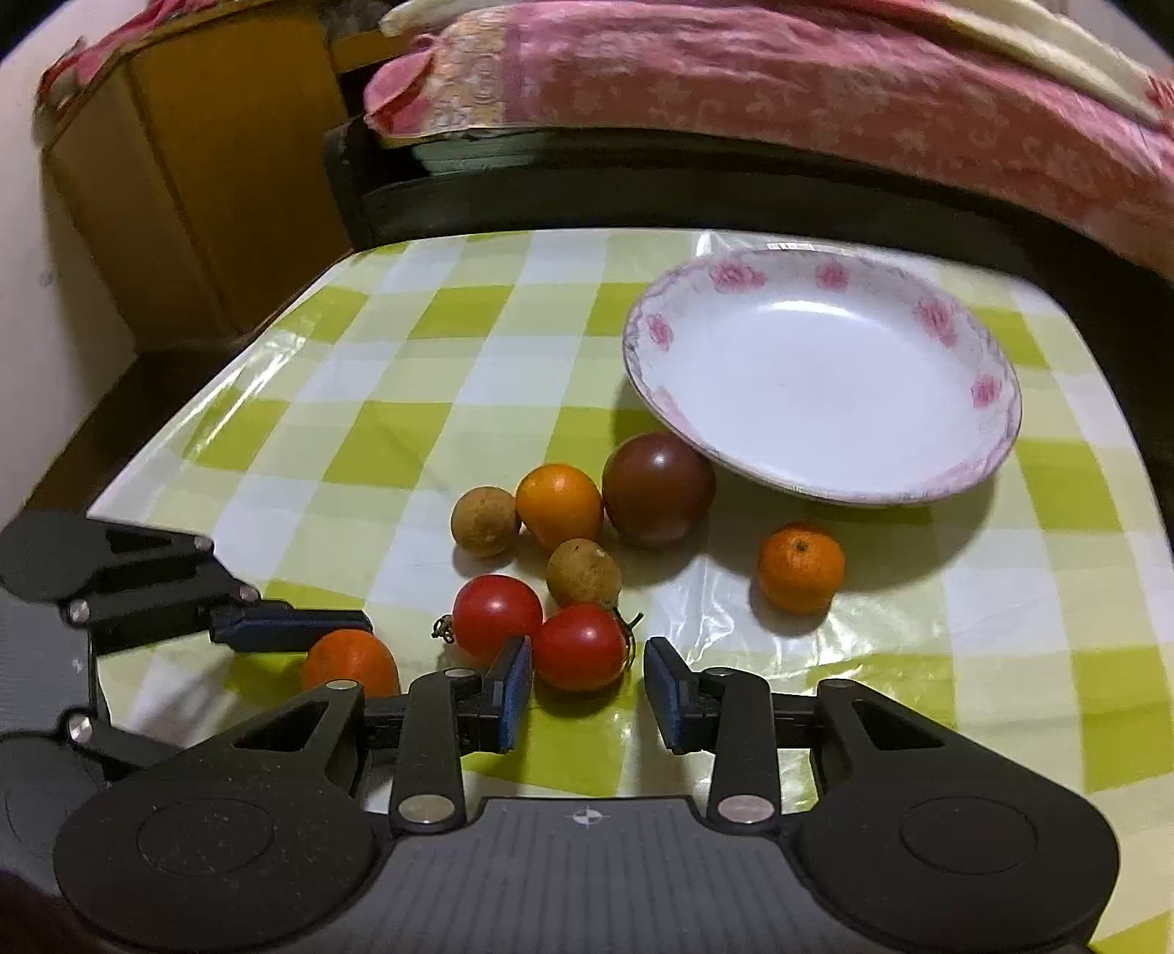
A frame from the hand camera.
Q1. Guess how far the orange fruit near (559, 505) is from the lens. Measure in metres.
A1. 0.188 m.

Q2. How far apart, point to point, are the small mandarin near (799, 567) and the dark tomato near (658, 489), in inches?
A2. 2.1 in.

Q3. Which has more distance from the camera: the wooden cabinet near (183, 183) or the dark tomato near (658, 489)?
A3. The wooden cabinet.

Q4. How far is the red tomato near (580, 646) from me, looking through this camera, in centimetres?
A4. 15.8 cm.

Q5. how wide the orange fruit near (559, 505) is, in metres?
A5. 0.030 m.

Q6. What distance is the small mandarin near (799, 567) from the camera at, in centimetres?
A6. 16.3 cm.

